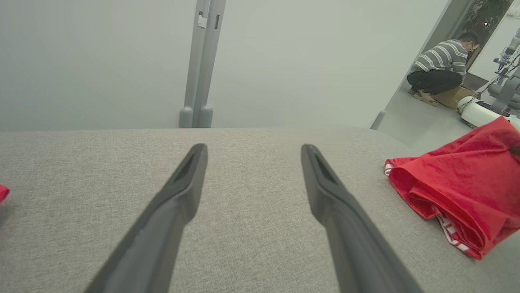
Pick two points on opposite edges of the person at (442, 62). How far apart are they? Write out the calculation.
Real span ~ 51.5 cm
Opposite edges: (431, 48), (460, 85)
Span in pixels = sqrt((460 - 431)**2 + (85 - 48)**2) = 47 px
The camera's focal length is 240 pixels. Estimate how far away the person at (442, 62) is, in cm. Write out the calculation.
Distance from the camera = focal length * real span / span in pixels = 240 * 51.5 / 47 = 263.0 cm
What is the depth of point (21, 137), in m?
0.263
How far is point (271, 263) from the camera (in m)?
0.210
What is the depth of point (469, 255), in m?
0.287
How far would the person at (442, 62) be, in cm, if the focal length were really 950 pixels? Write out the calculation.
Distance from the camera = focal length * real span / span in pixels = 950 * 51.5 / 47 = 1041.0 cm
